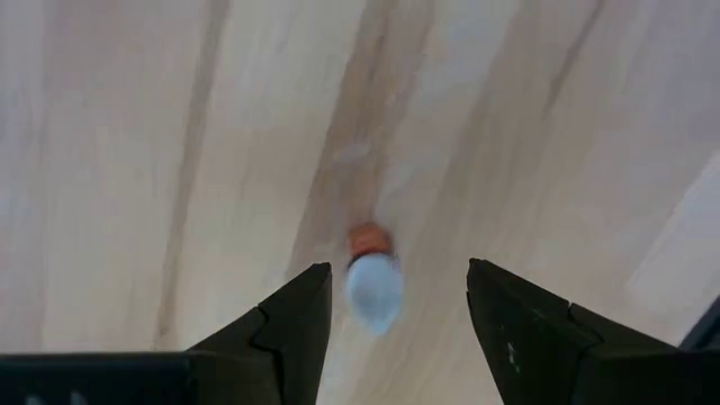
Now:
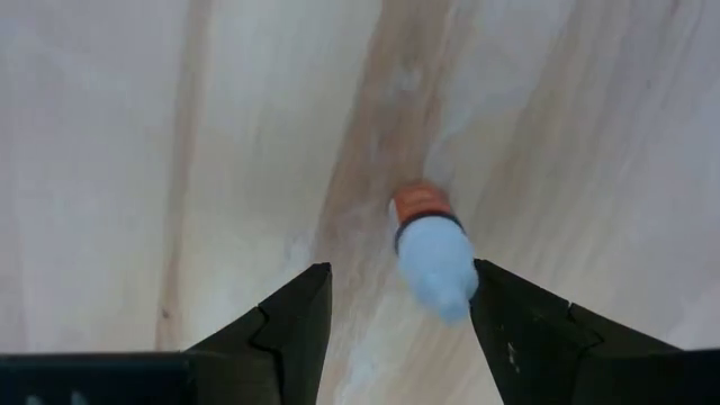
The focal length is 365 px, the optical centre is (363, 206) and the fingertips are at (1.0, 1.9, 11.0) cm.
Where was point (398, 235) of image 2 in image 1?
[350, 267]
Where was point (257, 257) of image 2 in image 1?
[242, 276]
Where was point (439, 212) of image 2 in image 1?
[382, 249]
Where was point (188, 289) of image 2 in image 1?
[183, 303]
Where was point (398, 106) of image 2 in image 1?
[354, 166]
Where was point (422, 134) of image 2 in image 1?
[372, 188]
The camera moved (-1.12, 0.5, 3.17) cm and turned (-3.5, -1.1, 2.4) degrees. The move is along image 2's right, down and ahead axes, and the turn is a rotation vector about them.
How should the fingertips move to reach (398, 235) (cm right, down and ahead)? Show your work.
Same point in image 1: (350, 267)
Lens distortion: small
Without the rotation = (350, 267) rotated by (3.5, 1.1, -2.4) degrees = (359, 245)
Parallax in x = 359 - 398 = -39 px
Pixels from centre = 359 - 363 = -4 px
Depth = (focal length × move right - pixels from centre × move ahead) / parallax = (365 × (-1.12) - (-4) × 3.17) / (-39) = (-408.8 - (-12.68)) / (-39) = -396.12 / (-39) = 10.2 cm
Right of the camera = (x - centre x) × depth / focal length = (398 - 363) × 10.2 / 365 = 1.0 cm
Down from the camera = (y - centre y) × depth / focal length = (235 - 206) × 10.2 / 365 = 0.8 cm
From the fingertips = (right, down, depth) - fingertips = (1.0, 0.8, 10.2) - (1.0, 1.9, 11.0) = (0.0, -1.1, -0.8) cm
Would closing now pinch that exact spot? maybe
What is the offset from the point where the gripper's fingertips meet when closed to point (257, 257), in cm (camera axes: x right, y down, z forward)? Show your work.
Same point in image 1: (242, 276)
Lens distortion: small
Without the rotation = (242, 276) rotated by (3.5, 1.1, -2.4) degrees = (253, 258)
Parallax in x = 253 - 257 = -4 px, too small to triangulate
Estimated depth ≈ 11.9 cm
Right of the camera = (x - centre x) × depth / focal length = (257 - 363) × 11.9 / 365 = -3.5 cm
Down from the camera = (y - centre y) × depth / focal length = (257 - 206) × 11.9 / 365 = 1.7 cm
From the fingertips = (right, down, depth) - fingertips = (-3.5, 1.7, 11.9) - (1.0, 1.9, 11.0) = (-4.5, -0.2, 0.9) cm
Would closing now pinch that exact spot? maybe
